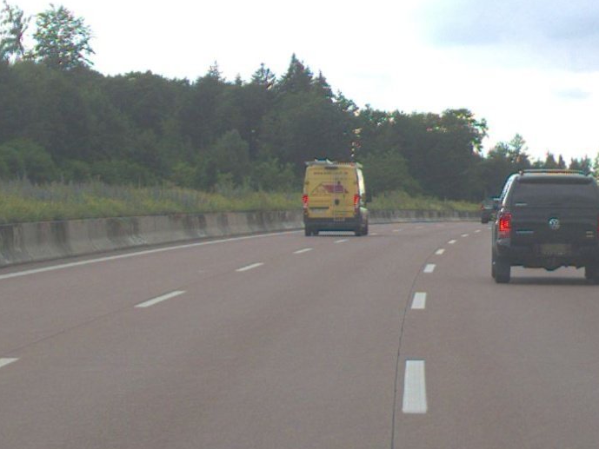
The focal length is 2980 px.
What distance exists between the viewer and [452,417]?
19.5 meters

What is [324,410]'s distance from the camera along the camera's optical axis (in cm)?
1967

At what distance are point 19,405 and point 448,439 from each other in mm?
3658

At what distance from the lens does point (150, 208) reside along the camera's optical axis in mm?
79295

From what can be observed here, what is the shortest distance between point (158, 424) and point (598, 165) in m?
29.1

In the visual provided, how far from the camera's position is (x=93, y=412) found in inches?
765

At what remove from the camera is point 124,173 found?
7809cm

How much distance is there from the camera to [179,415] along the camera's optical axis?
63.7 feet

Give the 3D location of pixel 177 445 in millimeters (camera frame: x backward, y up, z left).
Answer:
(-17135, -1266, 699)

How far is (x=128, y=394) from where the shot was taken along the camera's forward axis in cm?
2130

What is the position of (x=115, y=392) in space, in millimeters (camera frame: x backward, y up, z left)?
(-21454, -1196, 1324)

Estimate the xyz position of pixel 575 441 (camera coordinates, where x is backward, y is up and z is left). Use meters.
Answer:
(-17.71, -1.28, -1.64)

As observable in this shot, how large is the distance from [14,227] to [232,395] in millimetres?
35549

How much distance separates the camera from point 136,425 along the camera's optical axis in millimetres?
18639

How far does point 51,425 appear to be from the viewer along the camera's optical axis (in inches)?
730
